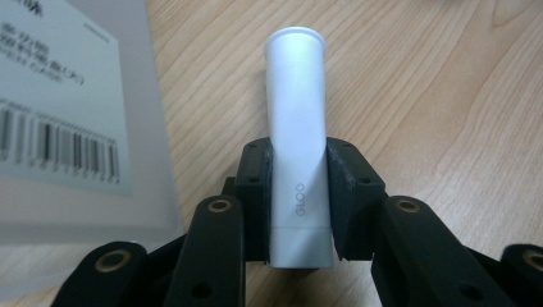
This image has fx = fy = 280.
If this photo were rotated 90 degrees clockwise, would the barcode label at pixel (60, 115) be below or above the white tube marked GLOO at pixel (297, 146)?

Above.

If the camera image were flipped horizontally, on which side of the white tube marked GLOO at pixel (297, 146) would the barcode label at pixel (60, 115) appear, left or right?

Right.

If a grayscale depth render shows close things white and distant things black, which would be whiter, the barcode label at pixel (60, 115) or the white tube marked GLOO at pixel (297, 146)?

The barcode label.

